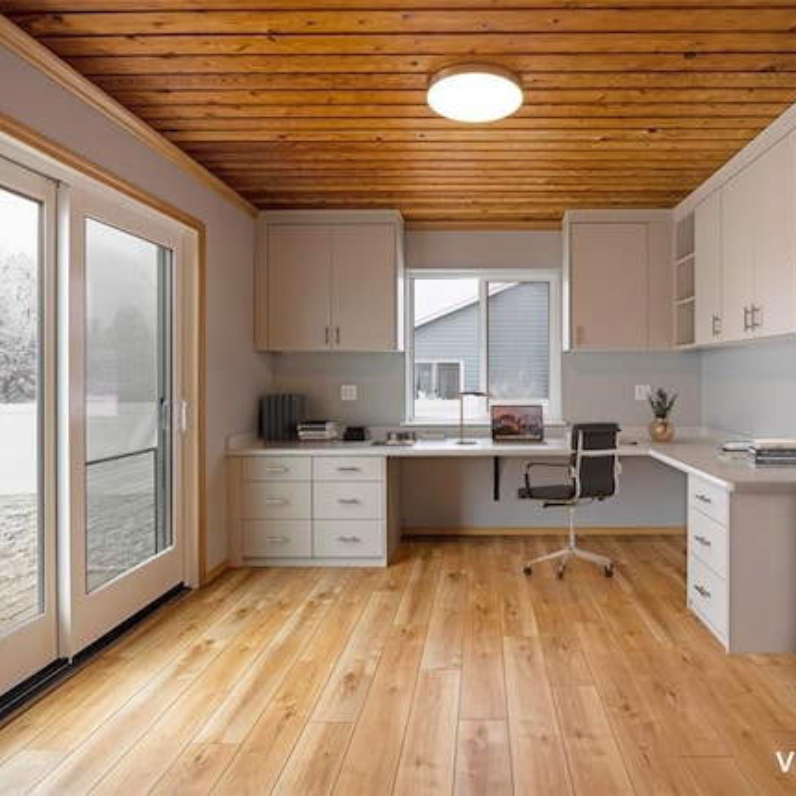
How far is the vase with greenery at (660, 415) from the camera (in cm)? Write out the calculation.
Endpoints: (663, 388), (656, 442)
Physical span ≈ 38.4 cm
Span in pixels = √((663 - 656)² + (442 - 388)²) = 54 px
Focal length ≈ 650 px
Depth = focal length · physical span / span in pixels = 650 · 38.4 / 54 = 462.2 cm
